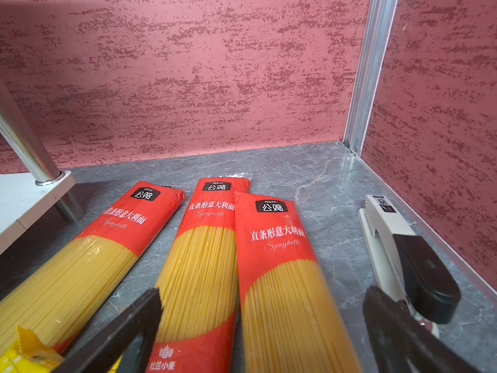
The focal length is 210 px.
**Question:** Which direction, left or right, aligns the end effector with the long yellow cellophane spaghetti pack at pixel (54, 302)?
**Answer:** Left

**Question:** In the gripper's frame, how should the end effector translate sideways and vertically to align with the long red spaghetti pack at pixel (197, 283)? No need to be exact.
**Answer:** Left: 6 cm, then down: 8 cm

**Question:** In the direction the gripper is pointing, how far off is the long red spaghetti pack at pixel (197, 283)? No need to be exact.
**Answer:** 8 cm

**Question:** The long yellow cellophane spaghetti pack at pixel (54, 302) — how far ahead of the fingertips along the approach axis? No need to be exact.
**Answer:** 6 cm

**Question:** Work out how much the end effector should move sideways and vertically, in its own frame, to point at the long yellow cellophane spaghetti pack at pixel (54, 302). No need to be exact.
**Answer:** Left: 18 cm, then down: 9 cm

